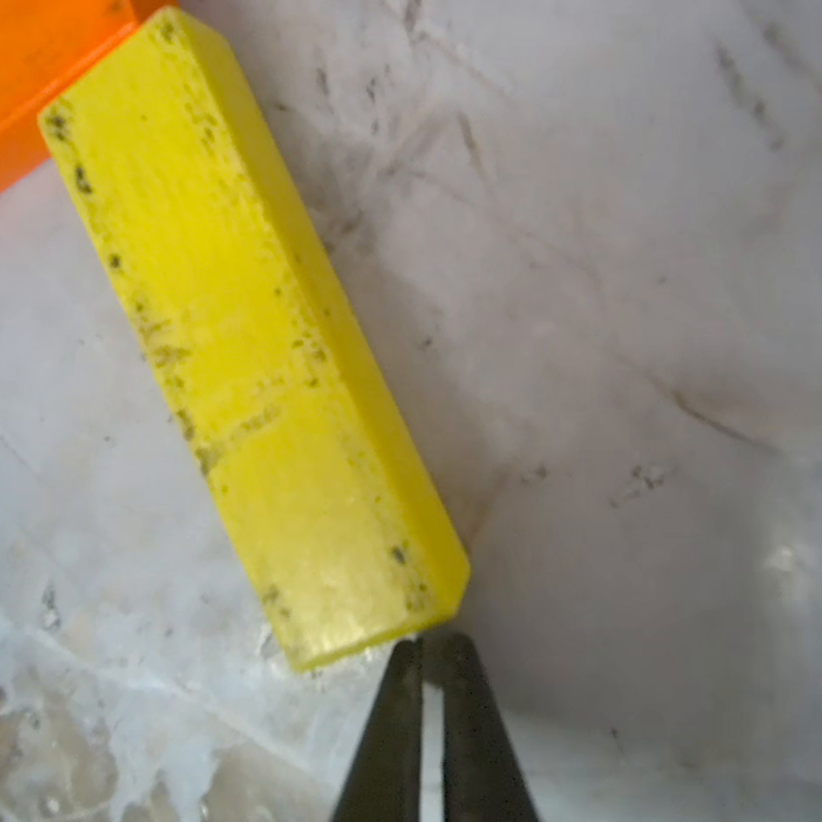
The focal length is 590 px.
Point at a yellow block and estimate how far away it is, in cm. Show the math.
Position in the image: (165, 154)
Opposite edges: (117, 48), (390, 638)
Size in pixels = √((390 − 117)² + (638 − 48)²) = 650 px
Actual size ≈ 8.7 cm
Depth = focal length × actual size / size in pixels = 590 × 8.7 / 650 = 7.9 cm
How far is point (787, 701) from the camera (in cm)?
8.5
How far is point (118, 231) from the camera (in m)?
0.087
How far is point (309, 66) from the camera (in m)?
0.091
